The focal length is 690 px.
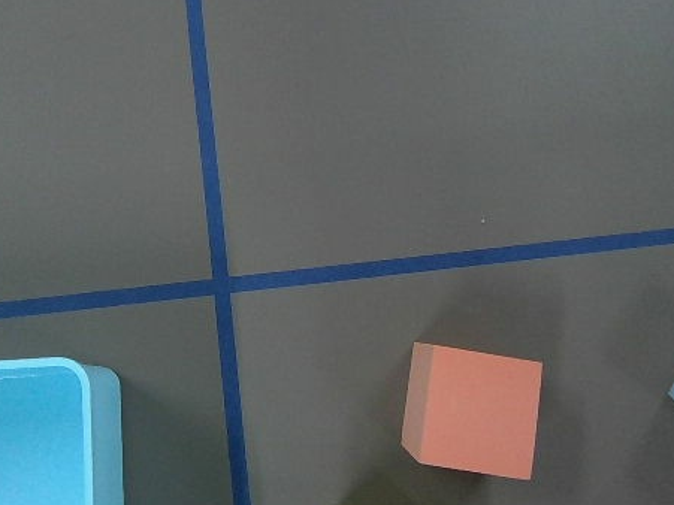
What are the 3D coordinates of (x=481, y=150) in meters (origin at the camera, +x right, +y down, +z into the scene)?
(0.094, -0.066, 0.451)

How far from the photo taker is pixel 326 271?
436mm

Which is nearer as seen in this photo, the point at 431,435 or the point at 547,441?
the point at 431,435

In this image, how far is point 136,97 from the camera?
43.7 centimetres

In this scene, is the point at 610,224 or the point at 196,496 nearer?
the point at 196,496

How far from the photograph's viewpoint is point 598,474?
436 millimetres

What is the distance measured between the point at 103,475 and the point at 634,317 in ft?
1.082

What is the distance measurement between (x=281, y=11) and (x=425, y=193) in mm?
152

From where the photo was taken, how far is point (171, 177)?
1.423 feet

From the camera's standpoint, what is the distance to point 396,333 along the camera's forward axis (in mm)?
435

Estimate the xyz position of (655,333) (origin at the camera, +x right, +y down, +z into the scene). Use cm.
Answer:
(20.2, 5.2, 44.8)

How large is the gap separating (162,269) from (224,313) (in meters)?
0.047

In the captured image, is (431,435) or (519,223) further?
(519,223)

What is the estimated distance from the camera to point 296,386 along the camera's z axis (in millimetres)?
427

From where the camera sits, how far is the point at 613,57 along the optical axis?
46.4 centimetres

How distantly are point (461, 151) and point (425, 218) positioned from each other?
0.050 m

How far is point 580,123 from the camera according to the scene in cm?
45.7

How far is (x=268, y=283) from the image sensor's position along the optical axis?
43.2 centimetres

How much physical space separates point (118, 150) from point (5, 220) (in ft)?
0.269

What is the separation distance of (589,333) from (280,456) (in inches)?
8.19

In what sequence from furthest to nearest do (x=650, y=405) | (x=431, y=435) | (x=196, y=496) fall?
(x=650, y=405)
(x=196, y=496)
(x=431, y=435)

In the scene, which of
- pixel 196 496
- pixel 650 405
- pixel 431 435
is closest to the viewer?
pixel 431 435

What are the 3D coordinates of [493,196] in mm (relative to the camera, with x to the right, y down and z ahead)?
(101, -36, 448)
